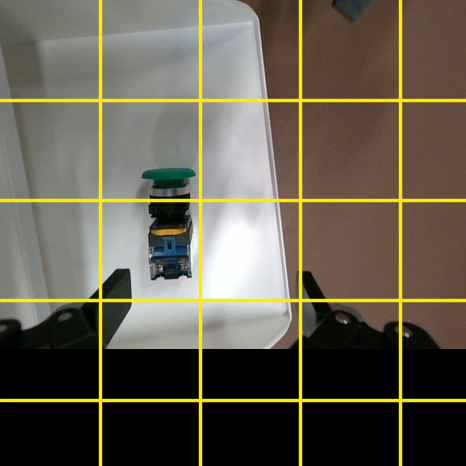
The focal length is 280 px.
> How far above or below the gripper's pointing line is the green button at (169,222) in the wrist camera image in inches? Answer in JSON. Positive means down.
{"down_in": -0.7}
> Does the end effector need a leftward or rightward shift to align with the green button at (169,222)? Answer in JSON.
{"value": "left"}
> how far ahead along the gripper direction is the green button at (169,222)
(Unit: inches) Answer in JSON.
{"value_in": 2.0}
